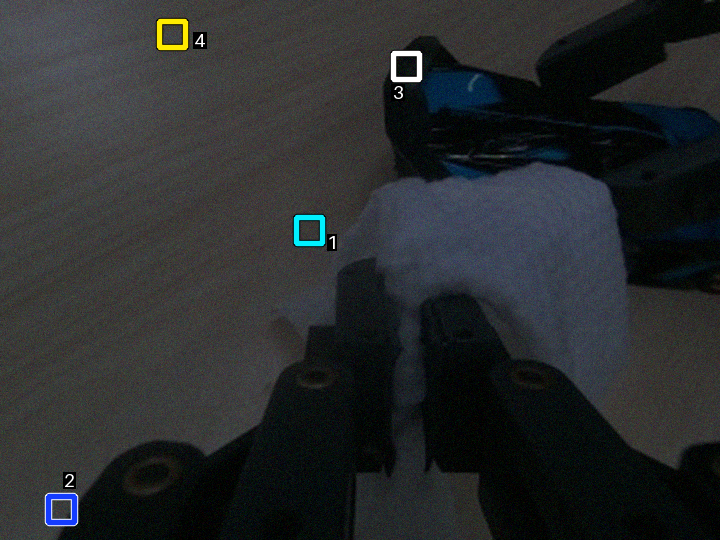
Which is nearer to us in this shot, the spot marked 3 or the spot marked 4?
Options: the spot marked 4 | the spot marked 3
the spot marked 3

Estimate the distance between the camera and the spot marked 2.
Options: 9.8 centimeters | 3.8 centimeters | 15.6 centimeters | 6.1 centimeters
9.8 centimeters

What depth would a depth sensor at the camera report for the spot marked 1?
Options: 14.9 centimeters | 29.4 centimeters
14.9 centimeters

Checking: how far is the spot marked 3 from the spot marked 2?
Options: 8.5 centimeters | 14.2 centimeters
14.2 centimeters

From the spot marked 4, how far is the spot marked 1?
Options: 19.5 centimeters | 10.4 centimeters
10.4 centimeters

